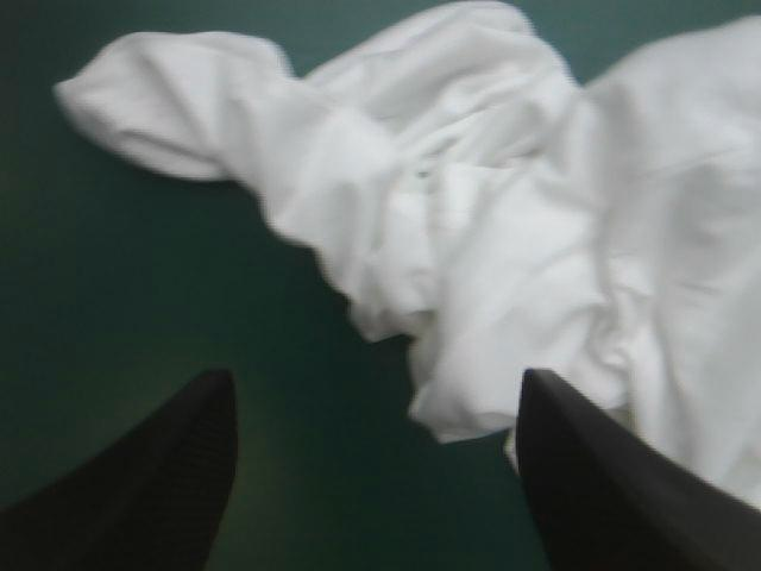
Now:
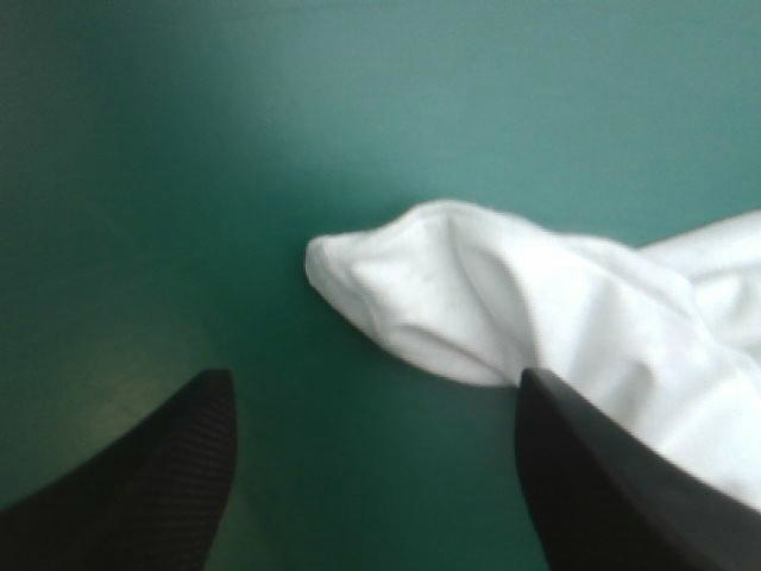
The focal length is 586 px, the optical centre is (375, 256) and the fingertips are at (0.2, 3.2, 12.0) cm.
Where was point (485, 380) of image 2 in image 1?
[206, 172]
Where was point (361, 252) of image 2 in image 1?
[80, 83]
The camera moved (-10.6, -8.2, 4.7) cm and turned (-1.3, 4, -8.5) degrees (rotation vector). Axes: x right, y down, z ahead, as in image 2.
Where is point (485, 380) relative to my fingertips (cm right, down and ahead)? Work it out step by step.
Same point in image 1: (206, 172)
Lens distortion: small
Without the rotation = (206, 172) rotated by (1.3, -4, 8.5) degrees = (176, 129)
Shift in x = 176 - 485 = -309 px
Pixels from centre = 176 - 375 = -199 px
Depth = (focal length × move right - pixels from centre × move ahead) / shift = (586 × (-10.6) - (-199) × 4.7) / (-309) = (-6211.6 - (-935.3)) / (-309) = -5276.3 / (-309) = 17.1 cm
Right of the camera = (x - centre x) × depth / focal length = (485 - 375) × 17.1 / 586 = 3.2 cm
Down from the camera = (y - centre y) × depth / focal length = (380 - 256) × 17.1 / 586 = 3.6 cm
From the fingertips = (right, down, depth) - fingertips = (3.2, 3.6, 17.1) - (0.2, 3.2, 12.0) = (3.0, 0.4, 5.1) cm
Between the fingers? no
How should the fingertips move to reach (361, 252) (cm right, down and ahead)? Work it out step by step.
Same point in image 1: (80, 83)
Lens distortion: small
Without the rotation = (80, 83) rotated by (1.3, -4, 8.5) degrees = (56, 15)
Shift in x = 56 - 361 = -305 px
Pixels from centre = 56 - 375 = -319 px
Depth = (focal length × move right - pixels from centre × move ahead) / shift = (586 × (-10.6) - (-319) × 4.7) / (-305) = (-6211.6 - (-1499.3)) / (-305) = -4712.3 / (-305) = 15.5 cm
Right of the camera = (x - centre x) × depth / focal length = (361 - 375) × 15.5 / 586 = -0.4 cm
Down from the camera = (y - centre y) × depth / focal length = (252 - 256) × 15.5 / 586 = -0.1 cm
From the fingertips = (right, down, depth) - fingertips = (-0.4, -0.1, 15.5) - (0.2, 3.2, 12.0) = (-0.6, -3.3, 3.5) cm
Between the fingers? no
